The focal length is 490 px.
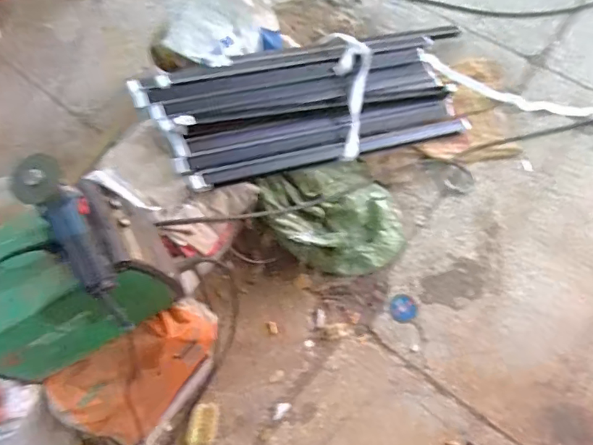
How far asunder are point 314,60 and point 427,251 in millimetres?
697

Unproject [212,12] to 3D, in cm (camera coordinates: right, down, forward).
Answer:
(-26.5, -66.1, 154.1)

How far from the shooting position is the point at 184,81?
1.348 metres

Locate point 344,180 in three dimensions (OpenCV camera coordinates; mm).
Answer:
(150, -131, 1522)

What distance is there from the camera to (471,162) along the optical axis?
5.467 ft

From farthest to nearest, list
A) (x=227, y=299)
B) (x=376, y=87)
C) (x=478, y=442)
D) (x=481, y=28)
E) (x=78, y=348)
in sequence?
1. (x=481, y=28)
2. (x=376, y=87)
3. (x=227, y=299)
4. (x=478, y=442)
5. (x=78, y=348)

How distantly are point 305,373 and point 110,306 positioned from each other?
630 mm

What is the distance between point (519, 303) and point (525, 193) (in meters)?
0.386

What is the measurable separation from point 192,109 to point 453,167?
881 millimetres

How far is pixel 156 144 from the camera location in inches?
51.68

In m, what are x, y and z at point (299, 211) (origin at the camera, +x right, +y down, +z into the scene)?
(0.008, -0.032, 1.454)

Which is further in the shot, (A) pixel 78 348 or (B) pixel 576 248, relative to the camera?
(B) pixel 576 248

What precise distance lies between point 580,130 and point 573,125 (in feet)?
0.097

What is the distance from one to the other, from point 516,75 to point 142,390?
1642mm

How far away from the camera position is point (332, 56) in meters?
1.573

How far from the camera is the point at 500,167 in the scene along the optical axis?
165.8cm

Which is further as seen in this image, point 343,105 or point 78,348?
point 343,105

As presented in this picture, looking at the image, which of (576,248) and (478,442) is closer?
(478,442)

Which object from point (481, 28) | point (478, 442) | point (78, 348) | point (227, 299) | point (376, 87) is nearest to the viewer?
point (78, 348)

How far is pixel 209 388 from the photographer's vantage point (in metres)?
1.353

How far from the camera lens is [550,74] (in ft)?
5.972

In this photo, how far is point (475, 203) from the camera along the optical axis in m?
1.593

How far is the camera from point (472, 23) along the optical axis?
6.369 feet
